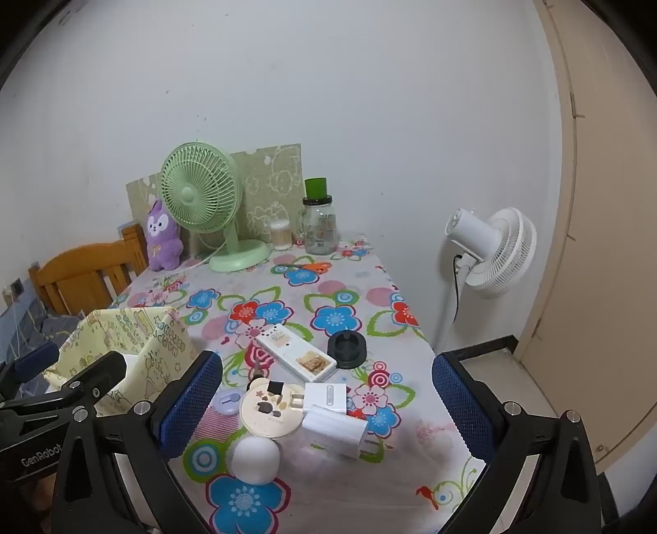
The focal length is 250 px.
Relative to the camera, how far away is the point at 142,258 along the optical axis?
69.2cm

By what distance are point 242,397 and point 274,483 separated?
11.7 centimetres

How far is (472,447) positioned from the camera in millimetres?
64

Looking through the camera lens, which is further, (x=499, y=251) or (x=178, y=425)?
(x=499, y=251)

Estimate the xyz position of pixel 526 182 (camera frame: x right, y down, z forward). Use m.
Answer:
(0.790, -0.390, 0.710)

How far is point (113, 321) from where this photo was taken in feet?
0.980

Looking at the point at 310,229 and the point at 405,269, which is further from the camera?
the point at 405,269

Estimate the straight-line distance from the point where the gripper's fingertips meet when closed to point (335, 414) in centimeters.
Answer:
12.0

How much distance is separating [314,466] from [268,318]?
0.886ft

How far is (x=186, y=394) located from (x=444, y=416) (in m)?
0.269

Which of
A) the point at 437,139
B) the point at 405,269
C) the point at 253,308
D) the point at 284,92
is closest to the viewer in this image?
the point at 253,308

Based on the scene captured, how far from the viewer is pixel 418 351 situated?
1.078 feet

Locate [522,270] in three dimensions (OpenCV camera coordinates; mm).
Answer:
(509, -29, 512)

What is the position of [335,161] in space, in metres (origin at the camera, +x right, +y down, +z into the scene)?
(0.026, -0.343, 0.667)

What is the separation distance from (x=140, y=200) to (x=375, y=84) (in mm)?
822

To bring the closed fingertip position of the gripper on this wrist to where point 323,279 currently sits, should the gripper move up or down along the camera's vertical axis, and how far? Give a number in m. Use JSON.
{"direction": "up", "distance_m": 0.040}

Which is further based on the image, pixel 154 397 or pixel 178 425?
pixel 154 397

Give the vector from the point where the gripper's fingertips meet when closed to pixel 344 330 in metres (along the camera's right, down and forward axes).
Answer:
(0.026, 0.039, 0.256)

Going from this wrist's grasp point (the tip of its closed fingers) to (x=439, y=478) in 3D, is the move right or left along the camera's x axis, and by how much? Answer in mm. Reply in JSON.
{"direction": "right", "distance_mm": 108}

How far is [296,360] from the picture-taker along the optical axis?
0.308 metres

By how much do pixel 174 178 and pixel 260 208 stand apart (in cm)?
29.9

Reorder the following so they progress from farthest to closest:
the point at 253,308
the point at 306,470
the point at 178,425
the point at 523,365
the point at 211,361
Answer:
the point at 523,365
the point at 253,308
the point at 306,470
the point at 211,361
the point at 178,425

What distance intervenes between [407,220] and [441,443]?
0.685 metres

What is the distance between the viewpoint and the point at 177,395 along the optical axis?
6.7 centimetres

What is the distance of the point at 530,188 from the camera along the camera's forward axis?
28.45 inches

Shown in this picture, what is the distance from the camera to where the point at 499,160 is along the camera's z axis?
26.47 inches

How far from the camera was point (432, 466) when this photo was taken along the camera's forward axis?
18.4 cm
